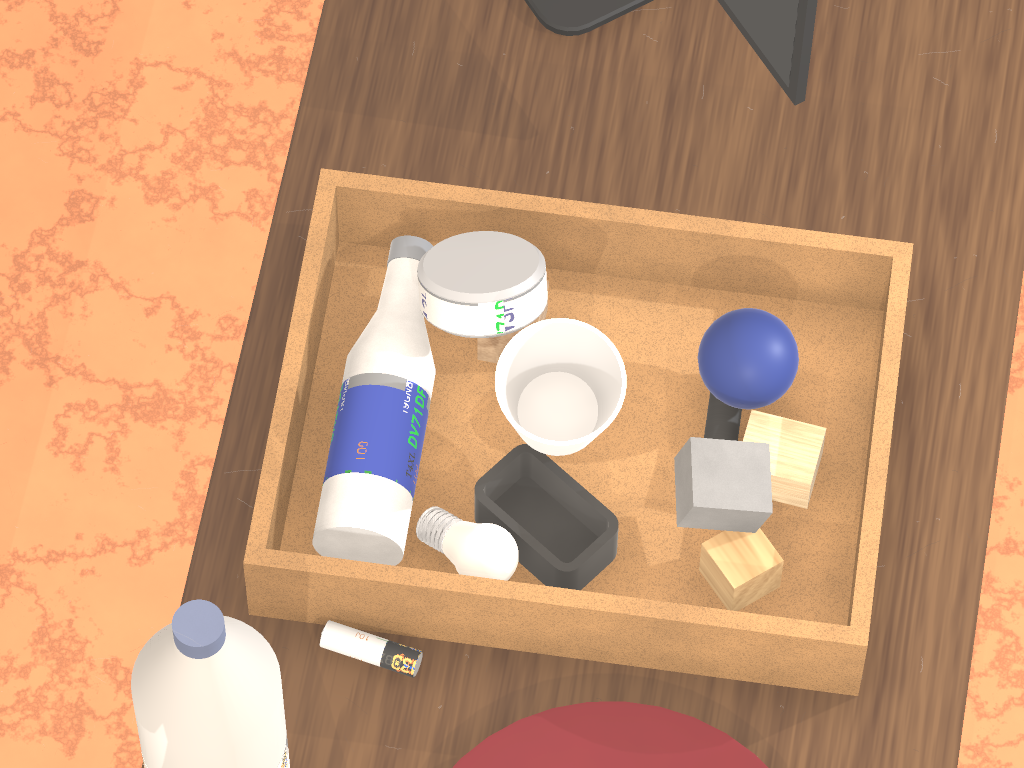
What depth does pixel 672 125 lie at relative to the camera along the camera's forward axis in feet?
9.49

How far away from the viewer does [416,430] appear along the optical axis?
8.922 feet

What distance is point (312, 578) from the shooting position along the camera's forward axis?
264.6cm

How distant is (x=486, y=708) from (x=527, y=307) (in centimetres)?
26.5

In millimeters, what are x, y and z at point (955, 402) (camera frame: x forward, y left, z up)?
(2788, -298, -12)

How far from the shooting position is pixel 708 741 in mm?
2643

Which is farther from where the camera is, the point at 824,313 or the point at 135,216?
the point at 135,216

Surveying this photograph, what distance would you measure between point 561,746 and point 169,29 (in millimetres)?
1445

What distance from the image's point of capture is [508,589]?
8.641 ft

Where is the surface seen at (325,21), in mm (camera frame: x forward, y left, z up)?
(2934, 132, 257)

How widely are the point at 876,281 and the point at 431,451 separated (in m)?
0.32

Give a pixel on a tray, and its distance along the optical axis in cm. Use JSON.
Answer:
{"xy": [547, 518], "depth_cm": 273.6}

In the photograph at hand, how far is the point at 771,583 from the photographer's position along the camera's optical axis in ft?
8.87

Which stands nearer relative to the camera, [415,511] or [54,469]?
[415,511]

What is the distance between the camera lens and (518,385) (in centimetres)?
271.2

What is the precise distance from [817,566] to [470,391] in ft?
0.86

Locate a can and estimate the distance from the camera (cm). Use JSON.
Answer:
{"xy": [482, 284], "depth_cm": 271.1}

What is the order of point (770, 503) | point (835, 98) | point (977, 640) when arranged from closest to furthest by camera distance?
point (770, 503), point (835, 98), point (977, 640)

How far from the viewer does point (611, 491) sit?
9.021 ft
